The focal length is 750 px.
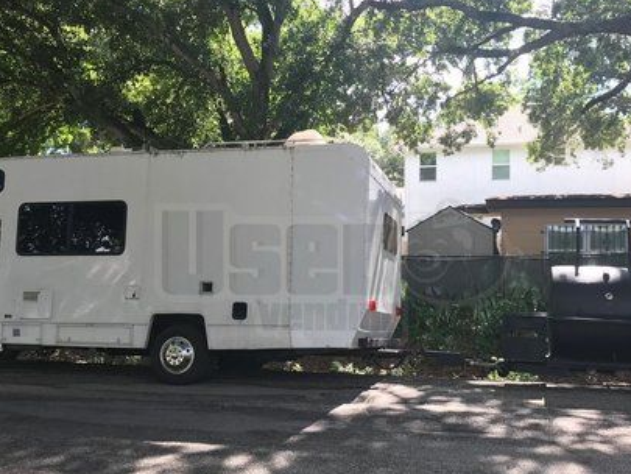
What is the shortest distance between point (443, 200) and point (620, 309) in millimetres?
18925

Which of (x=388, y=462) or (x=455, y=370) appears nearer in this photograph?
(x=388, y=462)

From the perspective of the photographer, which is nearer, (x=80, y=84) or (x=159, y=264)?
(x=159, y=264)

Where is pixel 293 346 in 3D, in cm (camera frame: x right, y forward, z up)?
(-27, 935, -137)

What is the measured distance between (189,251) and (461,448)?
15.1ft

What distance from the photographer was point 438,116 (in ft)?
61.1

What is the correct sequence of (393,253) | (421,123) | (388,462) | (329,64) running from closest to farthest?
(388,462), (393,253), (329,64), (421,123)

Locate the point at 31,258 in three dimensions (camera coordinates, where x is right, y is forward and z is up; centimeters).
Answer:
(-382, 1030, -29)

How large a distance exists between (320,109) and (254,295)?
5.29 meters

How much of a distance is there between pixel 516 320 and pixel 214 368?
407cm

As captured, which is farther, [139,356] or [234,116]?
[234,116]

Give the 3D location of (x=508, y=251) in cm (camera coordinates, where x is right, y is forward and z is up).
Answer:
(559, 2163, -43)

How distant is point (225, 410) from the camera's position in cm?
821

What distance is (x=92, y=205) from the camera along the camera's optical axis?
10152 millimetres

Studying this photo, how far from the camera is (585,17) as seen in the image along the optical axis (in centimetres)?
1413

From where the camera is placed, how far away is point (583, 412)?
8.21 metres

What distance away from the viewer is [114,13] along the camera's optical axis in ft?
40.2

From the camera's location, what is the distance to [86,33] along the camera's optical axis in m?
13.5

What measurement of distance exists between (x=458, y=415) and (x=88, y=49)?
9424 millimetres

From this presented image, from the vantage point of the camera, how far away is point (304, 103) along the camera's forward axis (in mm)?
13489

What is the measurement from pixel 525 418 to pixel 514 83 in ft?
41.1

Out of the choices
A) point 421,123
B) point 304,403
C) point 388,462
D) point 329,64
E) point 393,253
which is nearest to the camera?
point 388,462

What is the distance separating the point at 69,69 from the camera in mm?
13821
